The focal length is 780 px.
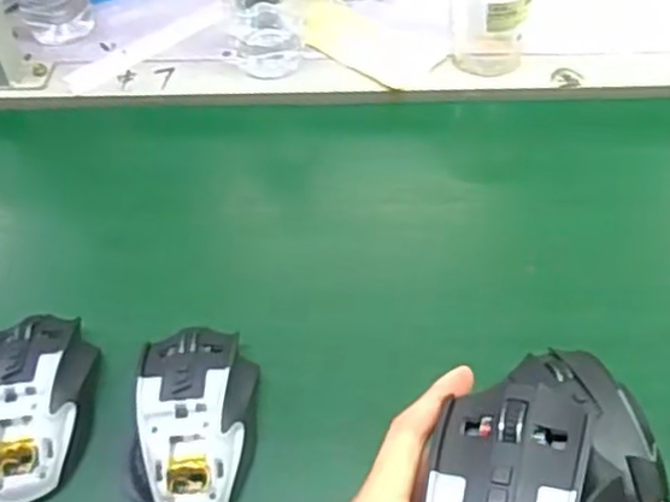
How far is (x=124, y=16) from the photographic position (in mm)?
759

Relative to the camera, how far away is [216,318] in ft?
1.83

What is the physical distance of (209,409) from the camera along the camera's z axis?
0.46 meters

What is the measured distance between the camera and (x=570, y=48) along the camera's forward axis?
2.285 ft

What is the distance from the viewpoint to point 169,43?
726mm

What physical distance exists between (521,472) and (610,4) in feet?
1.91

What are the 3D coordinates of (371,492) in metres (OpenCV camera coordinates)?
(0.014, 0.086, 0.297)

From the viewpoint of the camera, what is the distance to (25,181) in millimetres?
776

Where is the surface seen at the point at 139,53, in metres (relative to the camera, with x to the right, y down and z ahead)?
(-0.181, -0.186, 0.721)

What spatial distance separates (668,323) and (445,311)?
148 millimetres

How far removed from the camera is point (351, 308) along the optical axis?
578 mm

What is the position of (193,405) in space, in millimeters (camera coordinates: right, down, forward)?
(-79, 84, 459)

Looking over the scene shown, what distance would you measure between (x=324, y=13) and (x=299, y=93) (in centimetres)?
10.5

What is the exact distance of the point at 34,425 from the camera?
46.5 centimetres

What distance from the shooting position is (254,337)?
542 mm
